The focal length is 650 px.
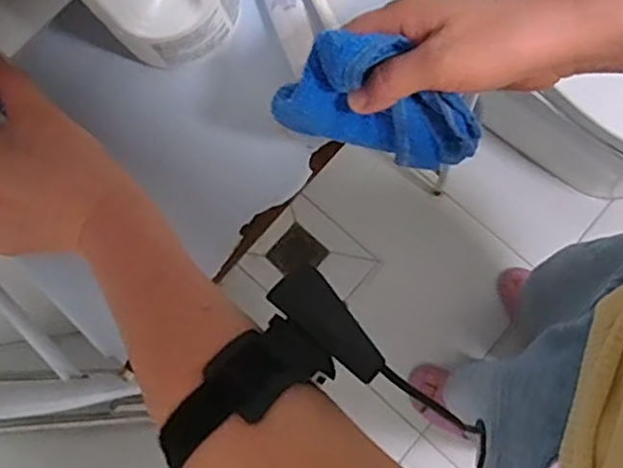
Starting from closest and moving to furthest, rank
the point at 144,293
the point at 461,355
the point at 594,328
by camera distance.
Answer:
1. the point at 144,293
2. the point at 594,328
3. the point at 461,355

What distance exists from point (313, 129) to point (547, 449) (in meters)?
0.264

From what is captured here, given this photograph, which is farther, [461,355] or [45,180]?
[461,355]

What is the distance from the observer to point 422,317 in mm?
1313

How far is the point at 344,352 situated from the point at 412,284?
100.9 cm

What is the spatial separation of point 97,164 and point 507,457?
38.4 centimetres

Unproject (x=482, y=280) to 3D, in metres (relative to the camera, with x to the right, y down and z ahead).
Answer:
(0.354, 0.093, 1.317)

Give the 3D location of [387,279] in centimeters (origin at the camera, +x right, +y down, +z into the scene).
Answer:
(16.1, 9.0, 133.3)

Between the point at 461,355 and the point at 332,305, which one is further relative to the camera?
the point at 461,355

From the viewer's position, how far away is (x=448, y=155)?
0.369 m

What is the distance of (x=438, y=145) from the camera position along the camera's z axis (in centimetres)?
36.6

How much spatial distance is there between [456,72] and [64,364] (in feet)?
0.960

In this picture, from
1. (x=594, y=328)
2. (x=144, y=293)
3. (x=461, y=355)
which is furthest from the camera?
(x=461, y=355)

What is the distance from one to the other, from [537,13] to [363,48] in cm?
8.9

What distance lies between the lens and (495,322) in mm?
1292

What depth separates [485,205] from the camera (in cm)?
133.8

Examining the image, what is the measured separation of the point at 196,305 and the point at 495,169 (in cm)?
110.8

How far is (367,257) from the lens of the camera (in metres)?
1.343

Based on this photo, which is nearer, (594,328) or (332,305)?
(332,305)

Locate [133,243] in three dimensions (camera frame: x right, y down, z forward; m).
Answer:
(-0.091, 0.003, 0.348)

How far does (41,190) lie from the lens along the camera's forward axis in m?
0.363

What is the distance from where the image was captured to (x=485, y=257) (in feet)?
4.359

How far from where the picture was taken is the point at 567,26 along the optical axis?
300 millimetres
